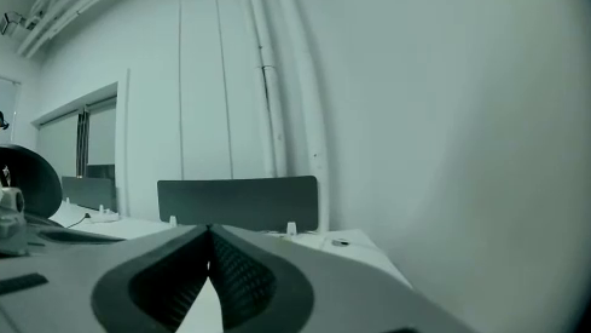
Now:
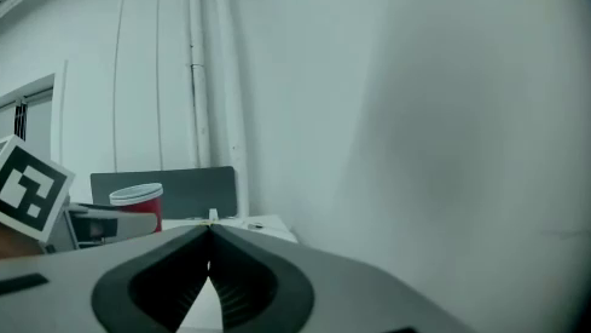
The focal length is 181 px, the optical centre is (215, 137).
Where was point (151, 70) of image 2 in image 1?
[218, 75]
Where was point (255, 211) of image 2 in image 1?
[337, 225]
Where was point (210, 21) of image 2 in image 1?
[275, 20]
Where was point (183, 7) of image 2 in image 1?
[245, 8]
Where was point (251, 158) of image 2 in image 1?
[334, 166]
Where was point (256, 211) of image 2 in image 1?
[339, 225]
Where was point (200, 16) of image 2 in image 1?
[264, 15]
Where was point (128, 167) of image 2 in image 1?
[196, 175]
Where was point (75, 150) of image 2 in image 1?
[140, 157]
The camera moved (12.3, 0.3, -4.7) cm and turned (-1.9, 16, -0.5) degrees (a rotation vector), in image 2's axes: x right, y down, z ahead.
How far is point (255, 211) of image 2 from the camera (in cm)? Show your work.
In image 1: (337, 225)
Lens distortion: too large to triangulate
Depth: about 93.5 cm
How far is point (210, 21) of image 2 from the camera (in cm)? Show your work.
In image 1: (275, 20)
Lens distortion: too large to triangulate
Depth: about 102.7 cm
